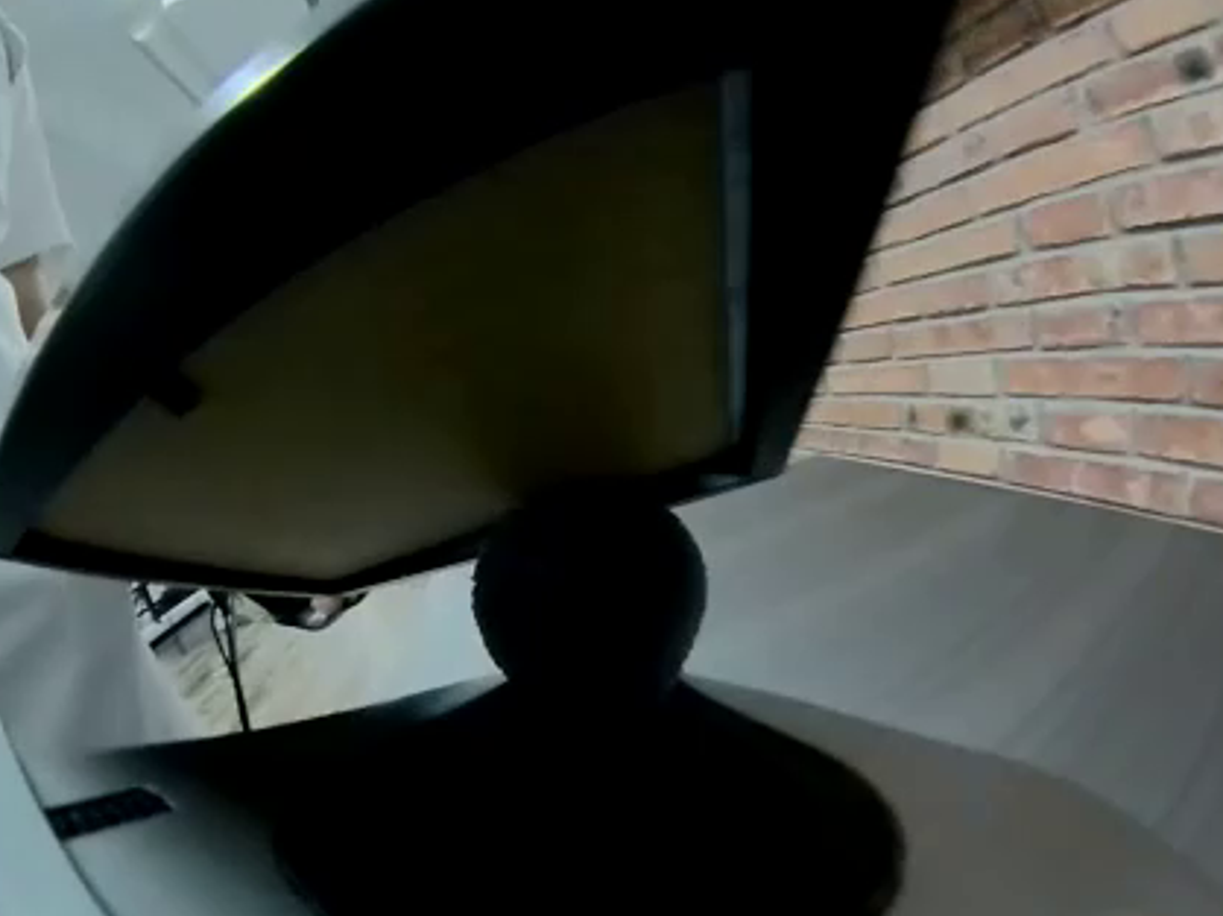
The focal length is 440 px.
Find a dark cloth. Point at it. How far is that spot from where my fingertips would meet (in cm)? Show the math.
Where the fingertips would meet: at (579, 672), depth ~ 10.7 cm
Dark cloth: at (589, 580), depth ~ 7.4 cm
Ahead = object depth - fingertip depth = 7.4 - 10.7 = -3.3 cm
Right of the fingertips ~ 0.4 cm
Down from the fingertips ~ -3.3 cm
Straight-line distance = sqrt(ahead**2 + right**2 + down**2) = sqrt((-3.3)**2 + 0.4**2 + (-3.3)**2) = 4.7 cm
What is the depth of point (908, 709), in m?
0.242
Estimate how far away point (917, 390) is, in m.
0.616
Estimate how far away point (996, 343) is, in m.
0.463
